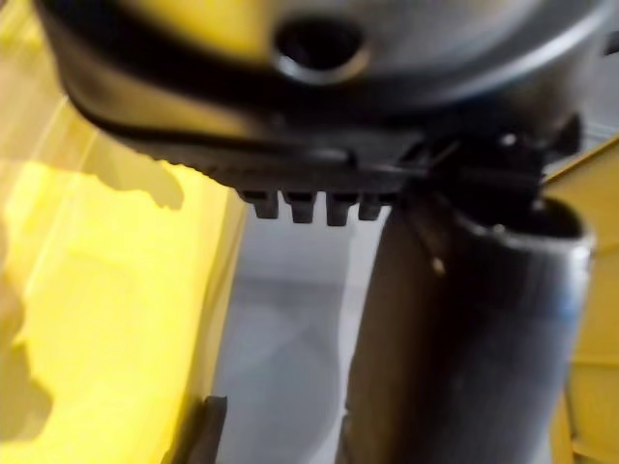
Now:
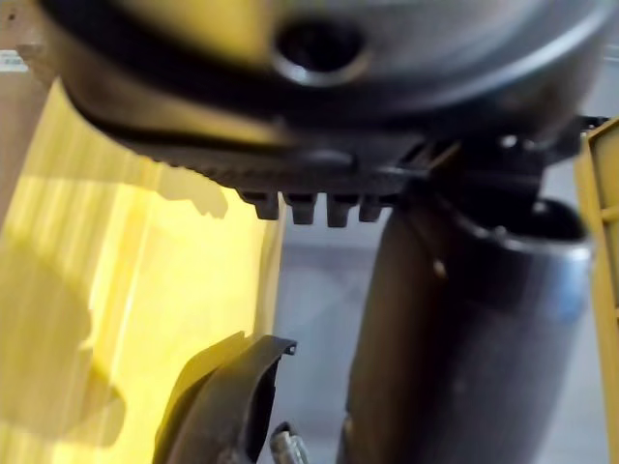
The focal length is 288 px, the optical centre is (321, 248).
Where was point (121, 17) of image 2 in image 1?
on the gripper
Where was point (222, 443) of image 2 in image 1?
out of view
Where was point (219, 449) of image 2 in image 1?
out of view
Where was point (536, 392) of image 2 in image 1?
moved
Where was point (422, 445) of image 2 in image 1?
on the gripper
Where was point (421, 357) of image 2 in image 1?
on the gripper
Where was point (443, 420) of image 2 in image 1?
on the gripper
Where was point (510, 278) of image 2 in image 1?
on the gripper
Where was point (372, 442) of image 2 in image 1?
on the gripper
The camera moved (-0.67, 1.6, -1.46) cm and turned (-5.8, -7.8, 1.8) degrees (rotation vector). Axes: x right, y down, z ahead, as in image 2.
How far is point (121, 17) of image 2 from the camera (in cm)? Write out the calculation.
Match in image 1: it moves with the camera, so can't triangulate
Estimated depth ~ 3.9 cm
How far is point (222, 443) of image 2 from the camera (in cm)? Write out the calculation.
Match in image 1: out of view, so can't triangulate
Estimated depth ~ 16.4 cm
